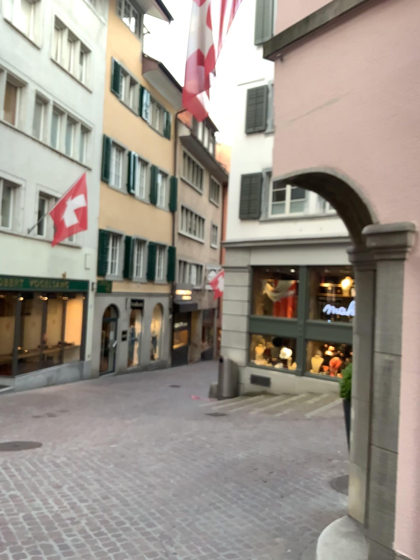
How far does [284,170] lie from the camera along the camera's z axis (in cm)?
331

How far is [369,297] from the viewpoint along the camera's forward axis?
3658 mm

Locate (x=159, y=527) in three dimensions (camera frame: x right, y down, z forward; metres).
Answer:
(-0.41, 2.02, 3.84)

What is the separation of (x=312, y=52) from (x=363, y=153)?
0.90 metres

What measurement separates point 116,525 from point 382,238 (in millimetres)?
3054

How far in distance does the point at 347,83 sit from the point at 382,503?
2.45 metres

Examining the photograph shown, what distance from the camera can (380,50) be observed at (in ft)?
8.98

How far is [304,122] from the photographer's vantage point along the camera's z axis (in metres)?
3.23

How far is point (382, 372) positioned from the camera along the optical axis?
2635mm

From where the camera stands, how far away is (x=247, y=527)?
3.91m

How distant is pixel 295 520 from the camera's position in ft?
13.3

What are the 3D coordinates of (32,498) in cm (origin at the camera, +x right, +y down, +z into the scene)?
(-162, 201, 431)

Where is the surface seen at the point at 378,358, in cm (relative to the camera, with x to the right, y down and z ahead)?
(95, 45, 268)

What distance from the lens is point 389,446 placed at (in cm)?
253

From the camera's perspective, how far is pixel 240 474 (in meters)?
4.99
